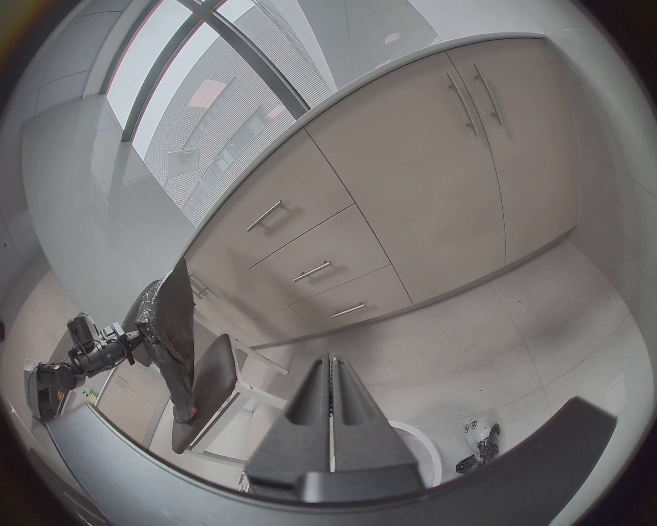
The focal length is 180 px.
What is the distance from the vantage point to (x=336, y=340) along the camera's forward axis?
87.2 cm

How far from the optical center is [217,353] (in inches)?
20.97

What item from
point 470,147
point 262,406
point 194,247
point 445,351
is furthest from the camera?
point 262,406

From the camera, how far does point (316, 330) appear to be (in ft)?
2.668

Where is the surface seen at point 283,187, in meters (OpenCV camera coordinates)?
(-0.115, -0.192, 0.426)

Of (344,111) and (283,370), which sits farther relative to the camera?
(283,370)

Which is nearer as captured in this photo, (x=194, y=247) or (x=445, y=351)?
(x=445, y=351)

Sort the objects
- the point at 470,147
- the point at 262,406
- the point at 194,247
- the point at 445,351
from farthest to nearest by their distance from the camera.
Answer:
the point at 262,406
the point at 194,247
the point at 445,351
the point at 470,147

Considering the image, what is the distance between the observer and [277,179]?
415mm

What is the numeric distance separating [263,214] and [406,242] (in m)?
0.405

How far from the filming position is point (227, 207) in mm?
478

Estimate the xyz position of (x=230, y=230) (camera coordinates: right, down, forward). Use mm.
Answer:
(-317, -103, 528)

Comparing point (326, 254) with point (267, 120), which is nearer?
point (326, 254)

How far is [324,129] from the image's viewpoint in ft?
1.088

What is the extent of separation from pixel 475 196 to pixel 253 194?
1.931ft

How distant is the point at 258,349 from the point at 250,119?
56.70 inches

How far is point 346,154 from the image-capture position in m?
0.360

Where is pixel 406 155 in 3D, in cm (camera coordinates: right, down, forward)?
(17.4, -23.9, 34.1)

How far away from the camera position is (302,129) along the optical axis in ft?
1.102

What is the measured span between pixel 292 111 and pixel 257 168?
1.514 ft

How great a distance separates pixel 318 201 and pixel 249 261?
13.11 inches

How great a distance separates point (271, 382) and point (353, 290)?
0.765 meters

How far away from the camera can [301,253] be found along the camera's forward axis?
54.8 cm
